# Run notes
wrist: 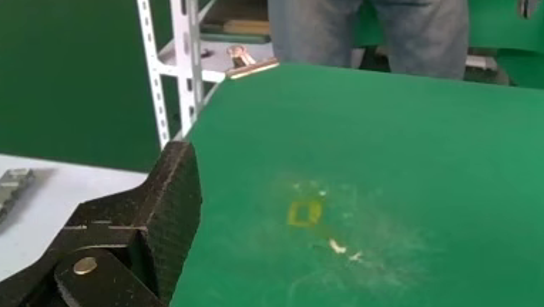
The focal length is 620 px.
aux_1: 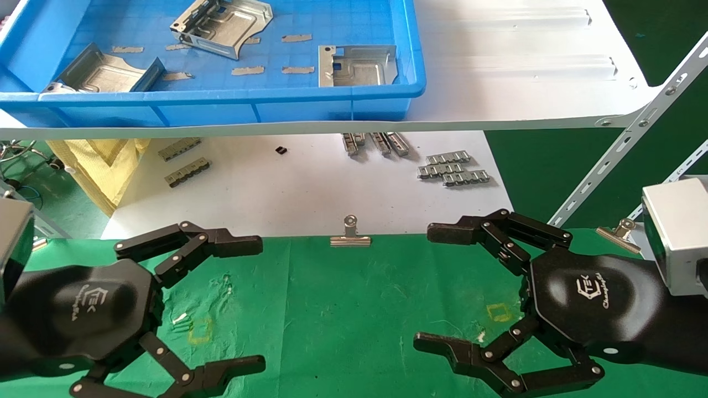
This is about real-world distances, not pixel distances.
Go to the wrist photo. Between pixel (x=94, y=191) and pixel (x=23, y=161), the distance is 11 cm.
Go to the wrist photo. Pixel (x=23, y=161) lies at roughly 81 cm from the camera.
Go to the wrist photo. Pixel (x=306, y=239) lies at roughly 55 cm from the camera.
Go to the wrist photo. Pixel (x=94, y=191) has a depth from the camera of 76 cm.
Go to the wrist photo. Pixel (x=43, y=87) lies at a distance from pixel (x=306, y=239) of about 181 cm.
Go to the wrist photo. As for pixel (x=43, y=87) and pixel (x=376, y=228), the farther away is pixel (x=43, y=87).
